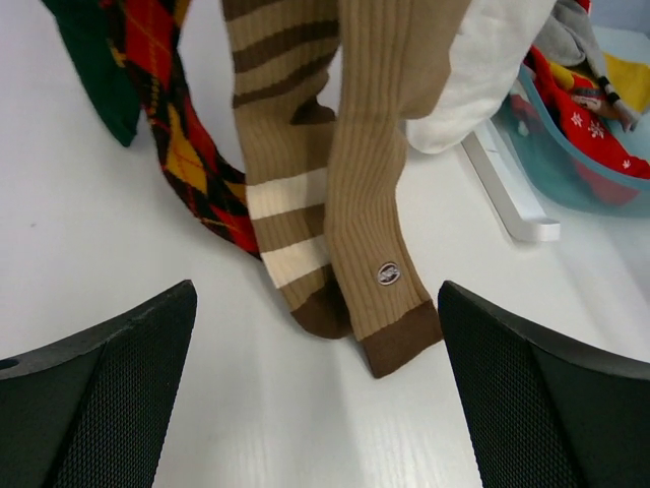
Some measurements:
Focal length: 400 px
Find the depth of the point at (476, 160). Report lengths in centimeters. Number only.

37.0

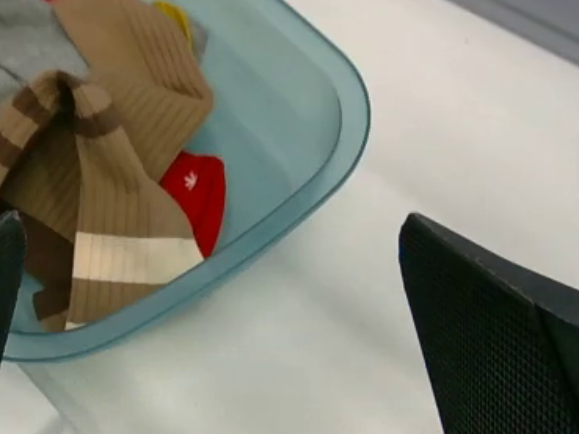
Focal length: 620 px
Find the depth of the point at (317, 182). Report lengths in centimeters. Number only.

30.1

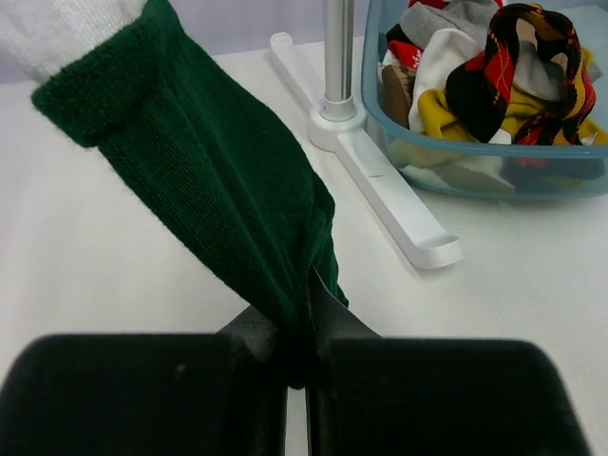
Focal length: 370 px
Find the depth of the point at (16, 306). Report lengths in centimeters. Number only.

26.3

